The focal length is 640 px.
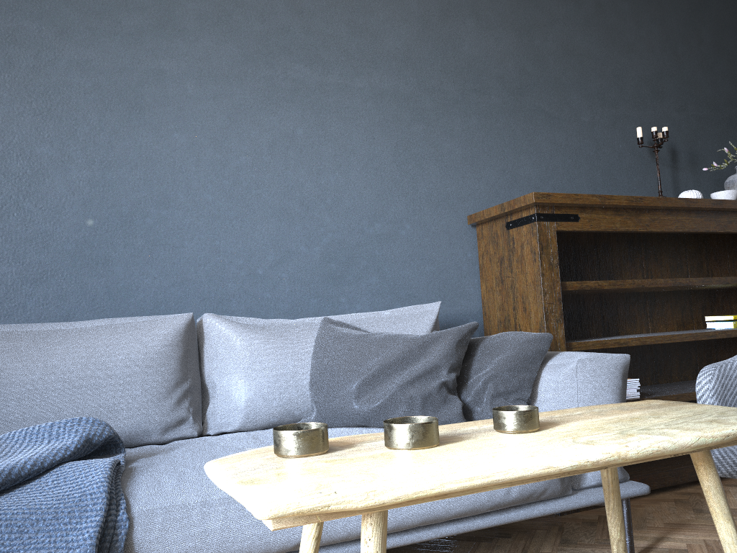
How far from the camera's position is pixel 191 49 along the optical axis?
7.70 ft

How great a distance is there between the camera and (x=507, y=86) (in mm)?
2902

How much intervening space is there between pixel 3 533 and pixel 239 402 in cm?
82

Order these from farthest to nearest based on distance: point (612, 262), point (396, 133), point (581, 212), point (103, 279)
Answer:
1. point (612, 262)
2. point (396, 133)
3. point (581, 212)
4. point (103, 279)

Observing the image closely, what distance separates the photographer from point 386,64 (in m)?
2.66

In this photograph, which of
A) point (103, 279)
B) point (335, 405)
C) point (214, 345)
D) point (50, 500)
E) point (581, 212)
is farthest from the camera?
point (581, 212)

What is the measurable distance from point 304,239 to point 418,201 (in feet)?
1.75

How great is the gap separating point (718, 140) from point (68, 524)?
139 inches

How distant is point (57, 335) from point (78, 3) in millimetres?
1193

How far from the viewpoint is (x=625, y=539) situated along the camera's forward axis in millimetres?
1055

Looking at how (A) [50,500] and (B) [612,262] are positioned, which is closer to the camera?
(A) [50,500]

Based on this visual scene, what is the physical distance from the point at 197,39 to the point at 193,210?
64cm

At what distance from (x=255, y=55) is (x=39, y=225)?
1.00 meters

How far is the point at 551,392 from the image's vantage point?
185cm

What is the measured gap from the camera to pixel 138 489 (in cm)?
135

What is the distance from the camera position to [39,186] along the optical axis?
2106 mm

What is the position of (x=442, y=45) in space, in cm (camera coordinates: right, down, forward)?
(33, -105, 279)

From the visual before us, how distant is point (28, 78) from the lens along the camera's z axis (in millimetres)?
2124

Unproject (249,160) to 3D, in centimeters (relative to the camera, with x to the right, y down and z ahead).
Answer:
(-45, -47, 240)

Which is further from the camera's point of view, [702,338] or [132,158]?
[702,338]

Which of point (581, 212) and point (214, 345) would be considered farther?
point (581, 212)

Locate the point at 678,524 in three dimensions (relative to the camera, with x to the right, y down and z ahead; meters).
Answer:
(1.03, 0.79, 2.12)

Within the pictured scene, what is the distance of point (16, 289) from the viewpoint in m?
2.05
